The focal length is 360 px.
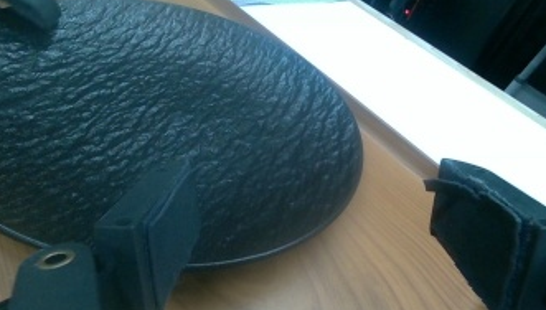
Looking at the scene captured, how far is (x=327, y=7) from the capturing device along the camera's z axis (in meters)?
0.443

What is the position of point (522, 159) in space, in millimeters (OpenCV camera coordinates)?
(220, 4, 307)

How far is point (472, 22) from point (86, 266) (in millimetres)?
1882

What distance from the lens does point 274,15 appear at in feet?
1.238

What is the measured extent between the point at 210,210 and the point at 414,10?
205.9cm

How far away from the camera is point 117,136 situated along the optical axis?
0.174 m

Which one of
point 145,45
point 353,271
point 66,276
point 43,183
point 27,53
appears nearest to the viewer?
point 66,276

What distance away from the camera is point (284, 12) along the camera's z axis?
1.281ft

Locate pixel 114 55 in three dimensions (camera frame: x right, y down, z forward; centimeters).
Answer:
(-9.2, -5.8, 21.4)

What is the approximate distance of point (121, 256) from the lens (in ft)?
0.220

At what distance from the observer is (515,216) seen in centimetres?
6.9

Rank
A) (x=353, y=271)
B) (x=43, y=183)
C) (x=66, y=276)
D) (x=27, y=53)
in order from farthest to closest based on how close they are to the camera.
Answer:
(x=27, y=53) > (x=353, y=271) > (x=43, y=183) > (x=66, y=276)

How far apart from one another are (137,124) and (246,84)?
74 millimetres

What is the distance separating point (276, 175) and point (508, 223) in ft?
0.382

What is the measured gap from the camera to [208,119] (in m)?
0.199

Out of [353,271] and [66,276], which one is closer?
[66,276]

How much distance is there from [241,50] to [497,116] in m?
0.276

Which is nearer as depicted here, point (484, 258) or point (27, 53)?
point (484, 258)

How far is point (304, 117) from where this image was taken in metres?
0.215

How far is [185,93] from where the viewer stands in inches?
8.27

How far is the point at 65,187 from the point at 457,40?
1854mm

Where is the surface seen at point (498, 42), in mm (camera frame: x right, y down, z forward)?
(945, -472, 1474)
